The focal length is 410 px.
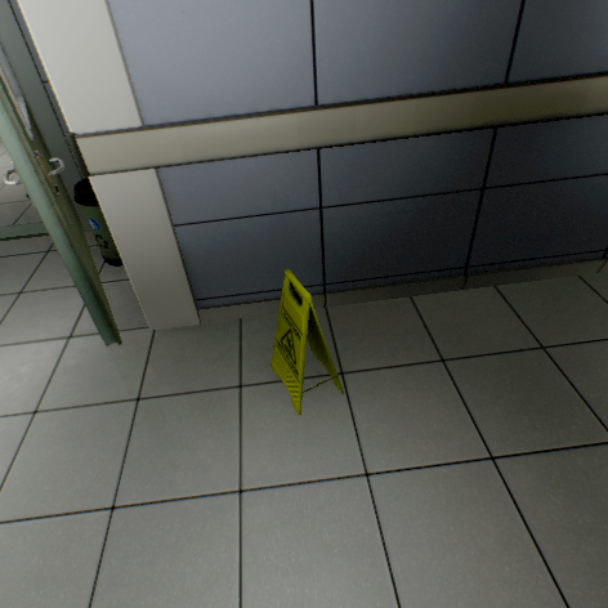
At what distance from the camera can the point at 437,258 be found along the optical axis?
2.32 metres

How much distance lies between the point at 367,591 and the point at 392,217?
154 cm

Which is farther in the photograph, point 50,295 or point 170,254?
point 50,295

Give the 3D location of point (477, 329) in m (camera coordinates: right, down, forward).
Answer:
(0.91, 0.12, 2.24)

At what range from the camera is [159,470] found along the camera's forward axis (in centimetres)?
175

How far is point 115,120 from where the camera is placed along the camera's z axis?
1586 mm

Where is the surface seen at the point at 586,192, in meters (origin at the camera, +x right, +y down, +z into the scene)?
(1.45, -0.58, 2.15)

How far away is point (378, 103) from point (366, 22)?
300 mm

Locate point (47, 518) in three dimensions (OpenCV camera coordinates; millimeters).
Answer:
(-1000, 825, 1634)

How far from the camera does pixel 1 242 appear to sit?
322 centimetres

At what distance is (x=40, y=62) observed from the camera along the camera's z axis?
2.45m

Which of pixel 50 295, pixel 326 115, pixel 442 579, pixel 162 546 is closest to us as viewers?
pixel 442 579

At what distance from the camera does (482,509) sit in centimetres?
159

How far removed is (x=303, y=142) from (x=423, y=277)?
3.61ft

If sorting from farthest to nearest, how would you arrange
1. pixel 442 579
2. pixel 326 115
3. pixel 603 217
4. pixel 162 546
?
pixel 603 217 → pixel 326 115 → pixel 162 546 → pixel 442 579

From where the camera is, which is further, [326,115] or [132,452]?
[132,452]

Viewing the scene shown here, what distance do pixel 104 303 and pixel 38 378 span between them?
0.53 metres

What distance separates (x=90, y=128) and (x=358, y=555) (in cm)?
190

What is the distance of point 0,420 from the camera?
1.97 meters

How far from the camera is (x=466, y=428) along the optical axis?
183cm

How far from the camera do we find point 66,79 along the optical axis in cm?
146

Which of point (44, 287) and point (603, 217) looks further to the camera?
point (44, 287)

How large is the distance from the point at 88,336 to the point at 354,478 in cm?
167
